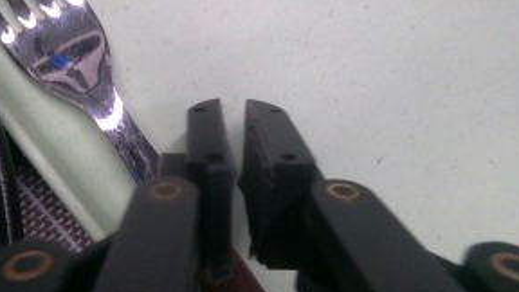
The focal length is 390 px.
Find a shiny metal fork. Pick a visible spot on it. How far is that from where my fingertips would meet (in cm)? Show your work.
Where the fingertips would meet: pixel (222, 154), depth: about 10.8 cm
Shiny metal fork: pixel (54, 40), depth: about 10.2 cm
Forward = object depth - fingertip depth = 10.2 - 10.8 = -0.6 cm
Right of the fingertips: about -4.4 cm
Down from the fingertips: about -3.0 cm
Straight-line distance = sqrt(forward^2 + right^2 + down^2) = sqrt((-0.6)^2 + (-4.4)^2 + (-3.0)^2) = 5.4 cm
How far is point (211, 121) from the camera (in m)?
0.09
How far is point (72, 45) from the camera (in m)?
0.10
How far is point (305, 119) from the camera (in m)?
0.12
